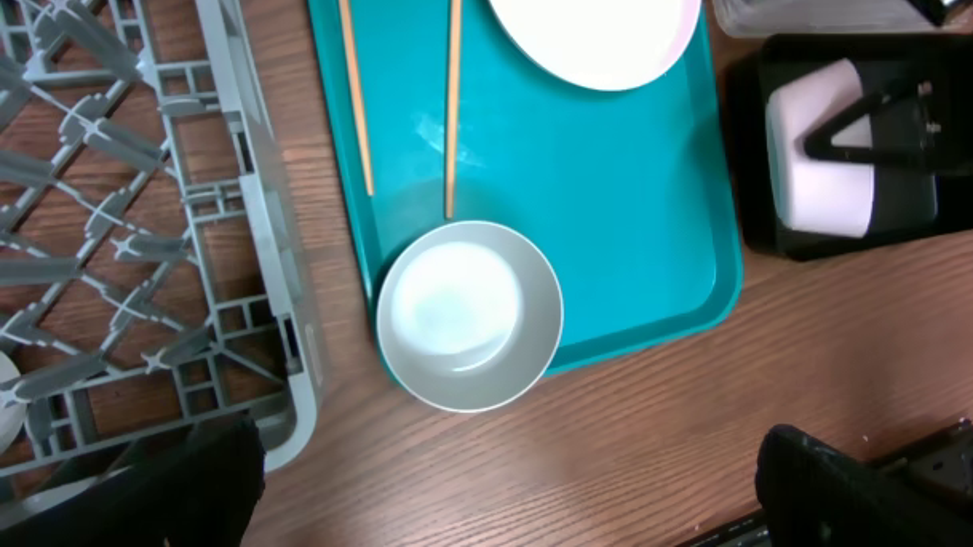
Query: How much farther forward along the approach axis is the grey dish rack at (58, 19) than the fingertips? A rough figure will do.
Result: 18 centimeters
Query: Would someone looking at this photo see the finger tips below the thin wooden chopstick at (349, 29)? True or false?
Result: true
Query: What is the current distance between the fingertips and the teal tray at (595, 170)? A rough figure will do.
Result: 33 centimeters
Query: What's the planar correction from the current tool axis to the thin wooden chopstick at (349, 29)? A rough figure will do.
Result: left: 11 centimeters; up: 6 centimeters
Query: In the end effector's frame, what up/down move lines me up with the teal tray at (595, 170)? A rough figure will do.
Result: down: 4 centimeters
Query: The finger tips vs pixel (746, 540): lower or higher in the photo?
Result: higher
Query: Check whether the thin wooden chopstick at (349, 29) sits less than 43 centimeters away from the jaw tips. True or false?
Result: true
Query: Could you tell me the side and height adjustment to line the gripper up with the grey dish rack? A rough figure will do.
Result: left: 20 centimeters; up: 7 centimeters
